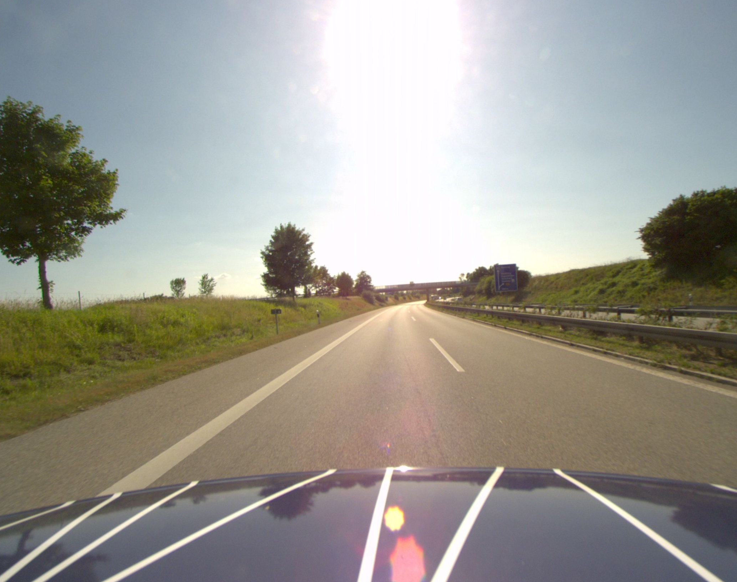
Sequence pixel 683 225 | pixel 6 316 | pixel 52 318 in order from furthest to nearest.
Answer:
pixel 683 225
pixel 52 318
pixel 6 316

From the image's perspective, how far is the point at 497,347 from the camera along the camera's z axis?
10622 mm

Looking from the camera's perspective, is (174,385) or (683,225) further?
(683,225)

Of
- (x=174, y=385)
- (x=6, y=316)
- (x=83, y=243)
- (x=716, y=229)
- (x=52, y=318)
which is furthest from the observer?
(x=716, y=229)

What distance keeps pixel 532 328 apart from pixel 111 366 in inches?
628

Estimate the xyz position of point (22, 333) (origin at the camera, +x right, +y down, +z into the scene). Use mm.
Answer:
(-9777, 1231, 9928)

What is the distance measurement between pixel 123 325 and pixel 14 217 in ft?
15.7

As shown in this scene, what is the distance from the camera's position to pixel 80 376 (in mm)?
9220

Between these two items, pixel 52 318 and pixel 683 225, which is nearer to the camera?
pixel 52 318

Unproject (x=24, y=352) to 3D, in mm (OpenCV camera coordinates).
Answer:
(-8783, 1604, 8945)

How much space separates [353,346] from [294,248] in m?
30.4

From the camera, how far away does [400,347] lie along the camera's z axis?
37.8 feet

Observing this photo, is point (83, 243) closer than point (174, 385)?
No

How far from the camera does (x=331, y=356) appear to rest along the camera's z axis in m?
10.1

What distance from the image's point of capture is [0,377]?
801cm

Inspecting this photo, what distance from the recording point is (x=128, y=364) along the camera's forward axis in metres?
10.9

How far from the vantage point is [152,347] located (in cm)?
1261

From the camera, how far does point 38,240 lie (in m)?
12.6

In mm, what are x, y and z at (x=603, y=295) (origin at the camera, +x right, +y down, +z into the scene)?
(26762, 519, 35192)

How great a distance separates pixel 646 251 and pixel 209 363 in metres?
40.6

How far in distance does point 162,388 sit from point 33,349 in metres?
5.16

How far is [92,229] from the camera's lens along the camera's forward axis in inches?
552

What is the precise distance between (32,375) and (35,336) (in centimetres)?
196
